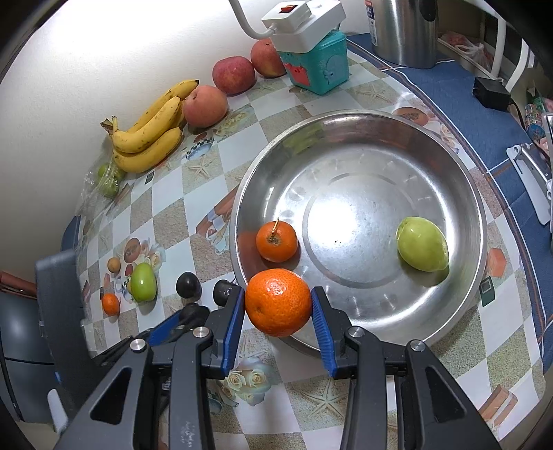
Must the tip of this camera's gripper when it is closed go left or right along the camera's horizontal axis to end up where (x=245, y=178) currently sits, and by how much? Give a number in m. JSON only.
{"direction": "left", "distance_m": 0.031}

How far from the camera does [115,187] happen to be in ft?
1.132

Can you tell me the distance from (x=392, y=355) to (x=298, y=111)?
0.921 feet

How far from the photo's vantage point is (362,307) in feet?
0.540

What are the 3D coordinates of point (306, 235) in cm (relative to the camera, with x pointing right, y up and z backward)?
(2.9, 0.2, -19.9)

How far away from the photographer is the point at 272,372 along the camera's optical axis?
0.172 m

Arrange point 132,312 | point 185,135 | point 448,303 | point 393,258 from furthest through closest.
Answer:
point 185,135 > point 132,312 > point 393,258 > point 448,303

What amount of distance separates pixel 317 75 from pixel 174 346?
0.304m

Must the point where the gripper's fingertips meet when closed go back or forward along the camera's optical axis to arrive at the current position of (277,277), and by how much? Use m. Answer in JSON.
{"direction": "back", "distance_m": 0.018}

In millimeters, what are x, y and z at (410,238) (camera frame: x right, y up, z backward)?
(101, 0, -136)

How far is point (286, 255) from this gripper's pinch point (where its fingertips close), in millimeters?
55

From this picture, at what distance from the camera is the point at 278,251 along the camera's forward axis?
17.6 cm

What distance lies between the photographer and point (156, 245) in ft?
0.874

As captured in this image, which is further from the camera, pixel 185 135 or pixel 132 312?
pixel 185 135

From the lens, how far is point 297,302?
105 mm

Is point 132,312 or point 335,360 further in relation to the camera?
point 132,312

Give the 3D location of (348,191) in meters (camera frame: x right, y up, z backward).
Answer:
(0.071, 0.046, -0.196)

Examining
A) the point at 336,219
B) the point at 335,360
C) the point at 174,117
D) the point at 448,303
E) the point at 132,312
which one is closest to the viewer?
the point at 335,360

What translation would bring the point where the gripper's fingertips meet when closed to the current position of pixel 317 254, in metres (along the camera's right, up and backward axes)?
(0.037, 0.022, -0.061)

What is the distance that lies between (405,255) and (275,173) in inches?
5.72

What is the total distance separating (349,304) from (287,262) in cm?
6.9

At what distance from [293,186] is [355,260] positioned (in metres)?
0.097

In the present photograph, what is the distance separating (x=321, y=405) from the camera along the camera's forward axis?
0.482ft

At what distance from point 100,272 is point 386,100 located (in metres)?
0.567

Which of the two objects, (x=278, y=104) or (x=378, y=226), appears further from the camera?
(x=278, y=104)

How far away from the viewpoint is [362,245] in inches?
7.05

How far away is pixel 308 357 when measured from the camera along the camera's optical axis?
0.167 meters
